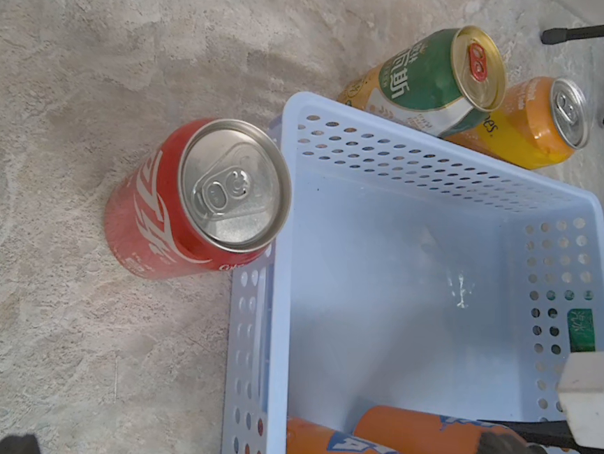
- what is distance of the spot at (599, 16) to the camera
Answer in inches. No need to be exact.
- ~28 in
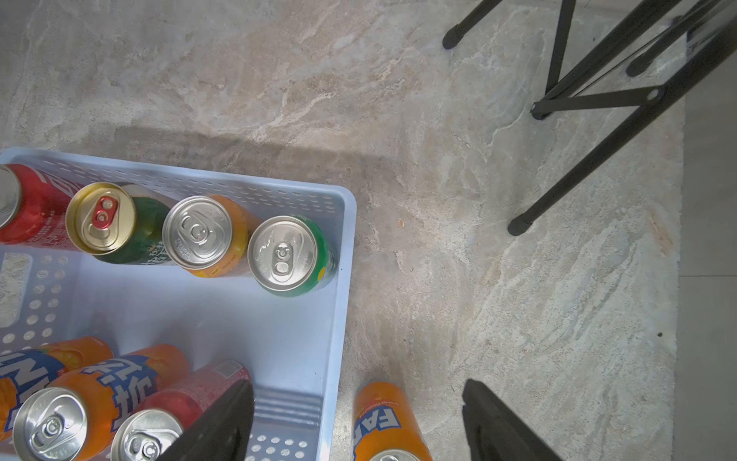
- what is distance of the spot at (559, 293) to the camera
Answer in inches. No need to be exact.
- ~12 in
